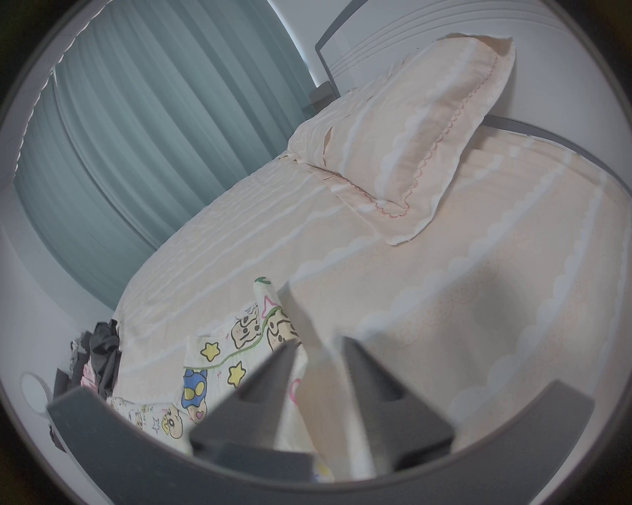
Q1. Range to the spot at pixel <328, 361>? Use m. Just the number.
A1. 0.105

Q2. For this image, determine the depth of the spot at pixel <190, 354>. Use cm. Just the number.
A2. 14.3

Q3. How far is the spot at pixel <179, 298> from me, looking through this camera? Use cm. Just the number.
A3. 27.2

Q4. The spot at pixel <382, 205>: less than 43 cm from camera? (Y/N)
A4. Y.

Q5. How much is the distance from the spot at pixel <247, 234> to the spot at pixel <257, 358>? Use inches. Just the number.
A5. 8.9

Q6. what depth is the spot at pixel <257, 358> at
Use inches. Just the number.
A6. 4.8

